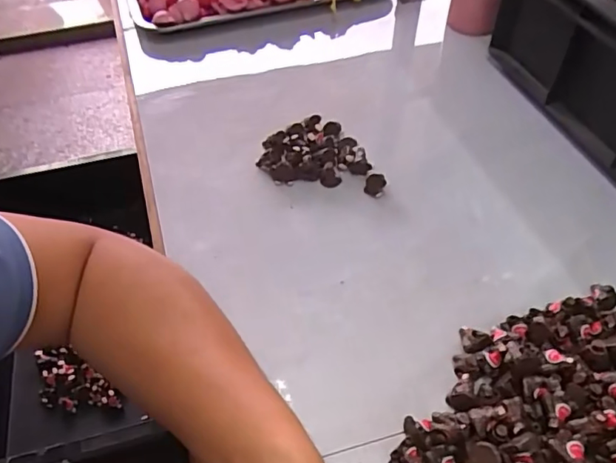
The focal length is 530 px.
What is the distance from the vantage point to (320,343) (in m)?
0.403

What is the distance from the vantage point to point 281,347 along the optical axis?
398 millimetres

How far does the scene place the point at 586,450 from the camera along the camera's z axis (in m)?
0.324

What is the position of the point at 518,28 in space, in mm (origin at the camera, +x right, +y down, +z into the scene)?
(222, -212, 592)

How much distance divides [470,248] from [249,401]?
9.54 inches

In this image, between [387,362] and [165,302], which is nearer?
[165,302]

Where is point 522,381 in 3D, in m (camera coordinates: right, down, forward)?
(0.142, 0.100, 0.351)

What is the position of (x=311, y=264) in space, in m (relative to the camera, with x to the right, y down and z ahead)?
(0.003, 0.029, 0.449)

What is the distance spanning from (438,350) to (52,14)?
2610 mm

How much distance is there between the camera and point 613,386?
0.343 meters

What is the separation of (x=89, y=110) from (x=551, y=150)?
160.5 centimetres

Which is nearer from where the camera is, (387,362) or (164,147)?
(387,362)

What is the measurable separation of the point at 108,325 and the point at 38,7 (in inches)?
99.82

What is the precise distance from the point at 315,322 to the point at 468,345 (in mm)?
115

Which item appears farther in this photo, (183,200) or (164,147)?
(164,147)

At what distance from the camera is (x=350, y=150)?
0.516 metres

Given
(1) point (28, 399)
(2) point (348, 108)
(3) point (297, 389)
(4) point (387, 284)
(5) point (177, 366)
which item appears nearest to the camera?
(5) point (177, 366)

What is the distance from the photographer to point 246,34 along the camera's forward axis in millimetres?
710

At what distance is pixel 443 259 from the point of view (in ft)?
1.470

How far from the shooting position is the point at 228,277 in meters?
0.439

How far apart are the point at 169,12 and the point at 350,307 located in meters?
0.455

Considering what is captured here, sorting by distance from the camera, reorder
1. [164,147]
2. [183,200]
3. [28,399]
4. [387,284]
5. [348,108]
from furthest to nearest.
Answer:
[348,108], [28,399], [164,147], [183,200], [387,284]

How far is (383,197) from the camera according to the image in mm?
497
